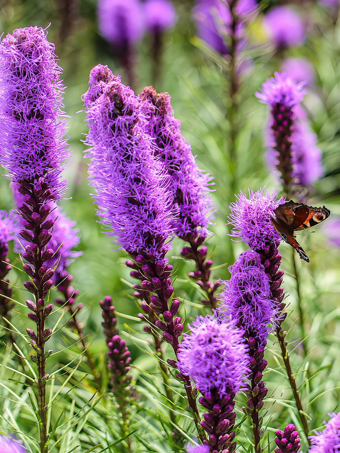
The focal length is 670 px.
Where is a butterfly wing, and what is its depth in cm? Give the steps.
Pixel: (290, 237)
Opposite edges: (273, 218), (308, 262)
Apparent size = sqrt((308 - 273)**2 + (262 - 218)**2) = 56 px
Physical size ~ 3.0 cm
Depth = focal length * physical size / apparent size = 670 * 3.0 / 56 = 35.9 cm
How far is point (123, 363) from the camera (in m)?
0.428
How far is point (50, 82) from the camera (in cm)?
37.2
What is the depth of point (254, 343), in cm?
35.9
